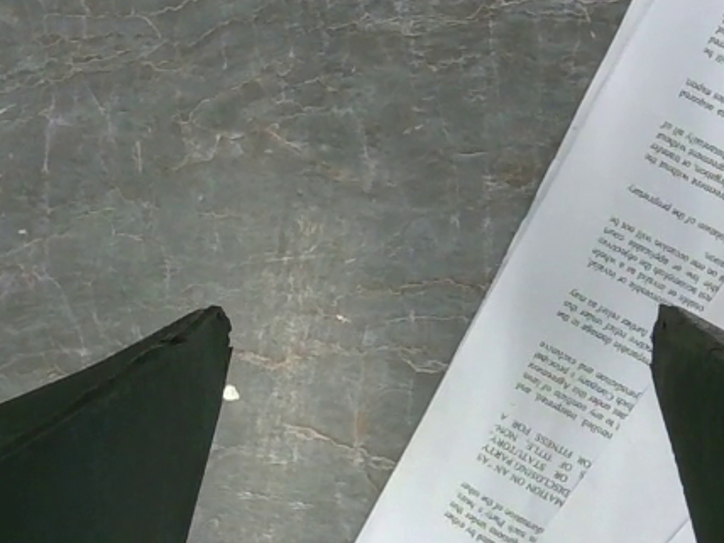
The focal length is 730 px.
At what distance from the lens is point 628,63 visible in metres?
0.252

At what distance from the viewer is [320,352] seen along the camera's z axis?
28.9 cm

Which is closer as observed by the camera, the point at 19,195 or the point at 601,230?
the point at 601,230

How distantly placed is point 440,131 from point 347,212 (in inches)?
1.86

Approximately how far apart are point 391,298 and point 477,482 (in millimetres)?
76

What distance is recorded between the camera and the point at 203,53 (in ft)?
0.973

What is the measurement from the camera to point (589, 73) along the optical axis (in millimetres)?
257

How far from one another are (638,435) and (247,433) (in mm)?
150

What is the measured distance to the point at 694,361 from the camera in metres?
0.120

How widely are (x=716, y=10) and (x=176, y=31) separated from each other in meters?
0.207

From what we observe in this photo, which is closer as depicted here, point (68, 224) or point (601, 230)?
point (601, 230)

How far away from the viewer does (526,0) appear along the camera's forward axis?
0.262 m

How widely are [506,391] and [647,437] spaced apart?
0.172ft

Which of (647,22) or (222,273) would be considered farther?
(222,273)

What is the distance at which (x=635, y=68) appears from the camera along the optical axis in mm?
252

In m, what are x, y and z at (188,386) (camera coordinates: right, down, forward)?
(-0.030, 0.020, 0.132)

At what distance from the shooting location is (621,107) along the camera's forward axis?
25.4cm

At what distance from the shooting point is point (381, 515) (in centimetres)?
28.3

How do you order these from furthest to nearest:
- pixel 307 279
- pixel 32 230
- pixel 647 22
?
pixel 32 230 > pixel 307 279 > pixel 647 22

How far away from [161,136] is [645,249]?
0.637 feet

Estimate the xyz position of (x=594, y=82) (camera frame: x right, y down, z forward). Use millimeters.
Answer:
(85, -69, 256)

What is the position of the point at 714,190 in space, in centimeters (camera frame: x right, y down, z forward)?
(12.5, -2.9, 24.5)

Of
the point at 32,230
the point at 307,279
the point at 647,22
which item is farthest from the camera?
the point at 32,230
